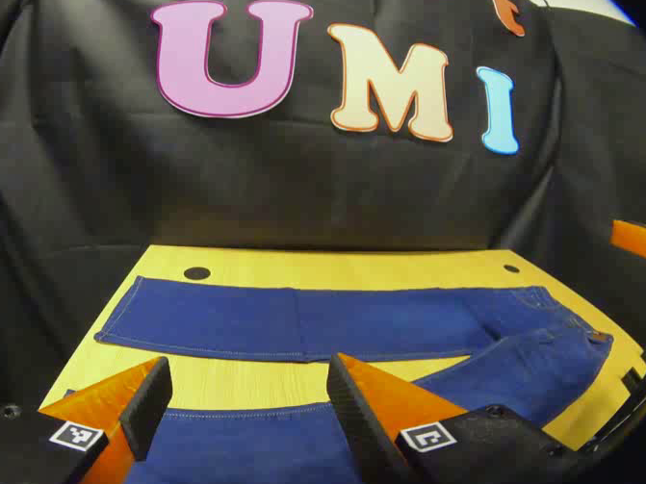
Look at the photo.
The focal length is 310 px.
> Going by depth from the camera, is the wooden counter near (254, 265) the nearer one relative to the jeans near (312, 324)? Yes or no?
no
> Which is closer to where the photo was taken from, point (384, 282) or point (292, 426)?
point (292, 426)
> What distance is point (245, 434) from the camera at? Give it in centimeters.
23.2 cm
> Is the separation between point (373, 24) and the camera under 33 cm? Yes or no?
no
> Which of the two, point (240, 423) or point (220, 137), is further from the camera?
point (220, 137)
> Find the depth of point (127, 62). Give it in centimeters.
43.1 cm
